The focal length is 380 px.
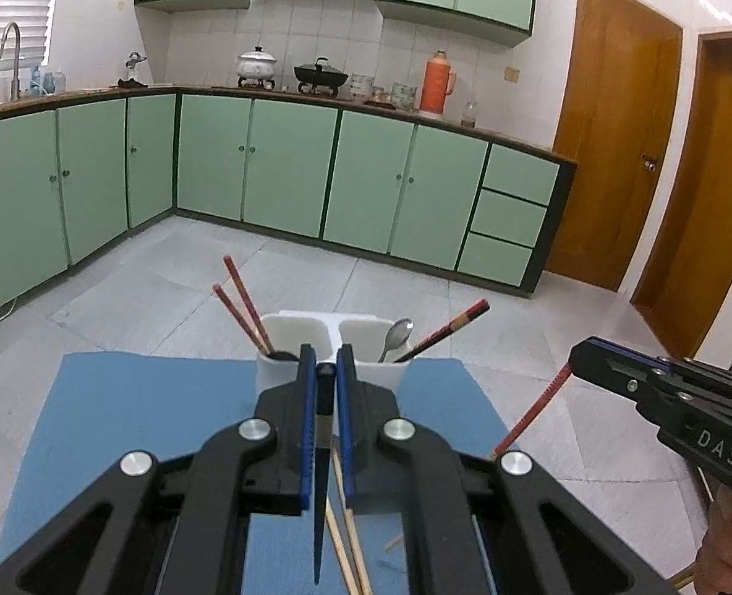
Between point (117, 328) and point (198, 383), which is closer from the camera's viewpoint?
point (198, 383)

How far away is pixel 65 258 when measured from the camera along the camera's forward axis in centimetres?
122.2

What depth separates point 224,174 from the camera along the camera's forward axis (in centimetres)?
188.8

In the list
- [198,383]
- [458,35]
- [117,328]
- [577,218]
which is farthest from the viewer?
[577,218]

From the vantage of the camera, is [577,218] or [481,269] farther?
[577,218]

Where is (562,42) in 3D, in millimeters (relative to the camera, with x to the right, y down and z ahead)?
(1259, -1499, 1710)

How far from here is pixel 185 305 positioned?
4.426ft

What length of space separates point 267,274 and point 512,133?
1.67 metres

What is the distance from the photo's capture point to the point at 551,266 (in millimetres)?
2436

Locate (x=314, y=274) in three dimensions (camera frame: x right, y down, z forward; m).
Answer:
(-0.237, -0.105, 1.763)

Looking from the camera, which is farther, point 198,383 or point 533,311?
point 533,311

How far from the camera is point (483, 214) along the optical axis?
1789 millimetres

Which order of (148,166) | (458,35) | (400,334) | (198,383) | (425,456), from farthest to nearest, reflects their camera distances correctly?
1. (458,35)
2. (148,166)
3. (198,383)
4. (400,334)
5. (425,456)

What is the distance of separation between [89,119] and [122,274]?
2.294 feet

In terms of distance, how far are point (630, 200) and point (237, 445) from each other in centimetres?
285.0

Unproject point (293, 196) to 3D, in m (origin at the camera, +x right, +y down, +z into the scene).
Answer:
(-0.372, -0.519, 1.897)

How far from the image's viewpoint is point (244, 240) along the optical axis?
1.94 metres

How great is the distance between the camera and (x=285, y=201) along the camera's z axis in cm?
191.7

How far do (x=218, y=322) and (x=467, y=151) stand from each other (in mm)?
1321

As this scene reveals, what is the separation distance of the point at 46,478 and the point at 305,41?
245.2cm

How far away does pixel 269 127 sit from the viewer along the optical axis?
1.73 meters

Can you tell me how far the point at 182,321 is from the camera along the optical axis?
1.26m

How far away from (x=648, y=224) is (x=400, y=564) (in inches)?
111.47
